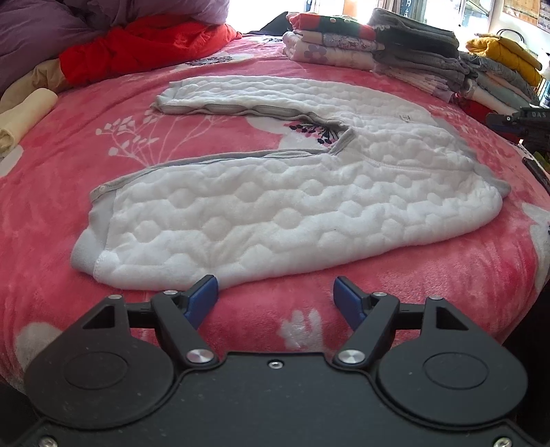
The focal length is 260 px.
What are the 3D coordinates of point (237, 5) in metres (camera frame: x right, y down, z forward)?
(-0.481, -2.708, 2.324)

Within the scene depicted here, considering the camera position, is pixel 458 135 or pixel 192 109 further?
pixel 458 135

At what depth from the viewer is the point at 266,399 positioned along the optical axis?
46mm

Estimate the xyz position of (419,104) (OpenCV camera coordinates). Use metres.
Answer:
(0.283, -0.231, 0.409)

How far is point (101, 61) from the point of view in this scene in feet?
1.30

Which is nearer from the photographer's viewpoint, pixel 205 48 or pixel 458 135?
pixel 458 135

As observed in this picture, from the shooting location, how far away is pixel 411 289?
0.16 metres

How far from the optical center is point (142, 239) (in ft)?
0.52

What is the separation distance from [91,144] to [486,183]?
1.697 ft

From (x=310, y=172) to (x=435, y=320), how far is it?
169 millimetres

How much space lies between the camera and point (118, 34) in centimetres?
41.0

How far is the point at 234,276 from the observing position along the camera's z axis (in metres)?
0.15

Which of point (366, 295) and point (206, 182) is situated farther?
point (206, 182)

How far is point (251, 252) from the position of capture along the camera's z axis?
16.2 cm

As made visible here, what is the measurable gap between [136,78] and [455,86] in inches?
29.91

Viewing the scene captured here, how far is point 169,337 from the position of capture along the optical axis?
68 millimetres

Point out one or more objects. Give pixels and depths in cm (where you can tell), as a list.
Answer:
- yellow jacket (502, 51)
- pink flowered blanket (172, 137): 26.4 cm
- red garment (137, 48): 42.1 cm
- cream roll (24, 113)

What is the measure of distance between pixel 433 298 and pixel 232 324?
10.4 centimetres
